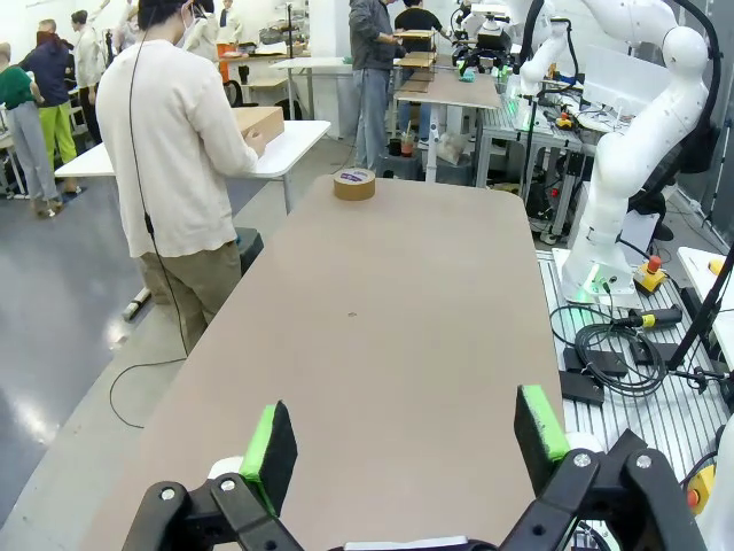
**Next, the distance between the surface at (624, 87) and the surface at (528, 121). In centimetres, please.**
65.4 centimetres

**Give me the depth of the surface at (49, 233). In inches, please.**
109.5 inches

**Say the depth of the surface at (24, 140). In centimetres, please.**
255.8 centimetres

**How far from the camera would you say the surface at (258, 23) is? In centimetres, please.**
457.9 centimetres

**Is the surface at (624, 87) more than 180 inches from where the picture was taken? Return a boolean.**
false

